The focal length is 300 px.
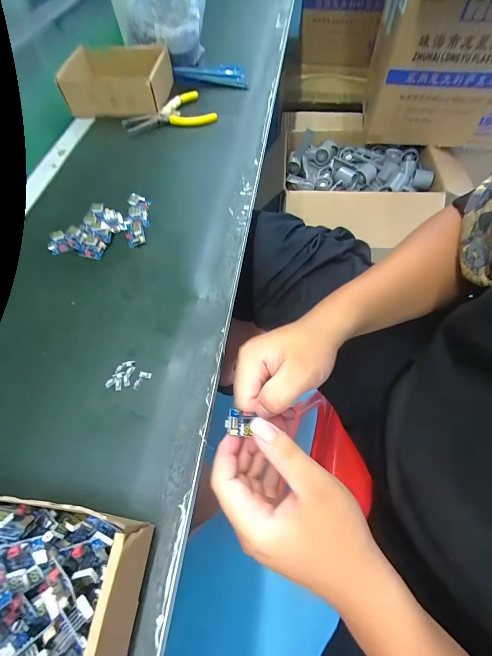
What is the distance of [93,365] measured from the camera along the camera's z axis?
0.294 metres

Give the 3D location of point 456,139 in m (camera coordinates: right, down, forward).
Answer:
(0.717, -0.641, 1.009)

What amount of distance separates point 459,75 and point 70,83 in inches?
39.75

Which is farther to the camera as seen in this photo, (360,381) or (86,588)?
(360,381)

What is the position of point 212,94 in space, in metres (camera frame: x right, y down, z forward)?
(-0.065, -0.457, 0.580)

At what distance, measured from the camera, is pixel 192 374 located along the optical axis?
28.8cm

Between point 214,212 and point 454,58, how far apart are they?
37.01 inches

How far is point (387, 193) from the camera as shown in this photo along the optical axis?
920mm

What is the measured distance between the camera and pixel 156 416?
0.270 m

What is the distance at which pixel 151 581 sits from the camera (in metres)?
0.211

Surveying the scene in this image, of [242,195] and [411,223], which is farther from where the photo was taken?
[411,223]

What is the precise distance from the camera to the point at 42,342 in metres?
0.311

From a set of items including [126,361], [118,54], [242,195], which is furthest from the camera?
[118,54]

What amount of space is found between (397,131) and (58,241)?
3.732ft

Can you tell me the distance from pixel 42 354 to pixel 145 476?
16.8cm

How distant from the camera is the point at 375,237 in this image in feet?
3.591

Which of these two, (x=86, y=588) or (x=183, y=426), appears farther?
(x=183, y=426)

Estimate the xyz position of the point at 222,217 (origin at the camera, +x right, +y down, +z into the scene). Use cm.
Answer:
(-3.1, -14.7, 39.7)

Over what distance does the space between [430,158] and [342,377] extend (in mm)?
1096

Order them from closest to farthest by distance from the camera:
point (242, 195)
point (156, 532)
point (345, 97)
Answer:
point (156, 532)
point (242, 195)
point (345, 97)

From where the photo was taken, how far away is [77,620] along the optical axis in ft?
0.548

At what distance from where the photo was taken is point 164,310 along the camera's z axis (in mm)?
328

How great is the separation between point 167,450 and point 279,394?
0.110 meters
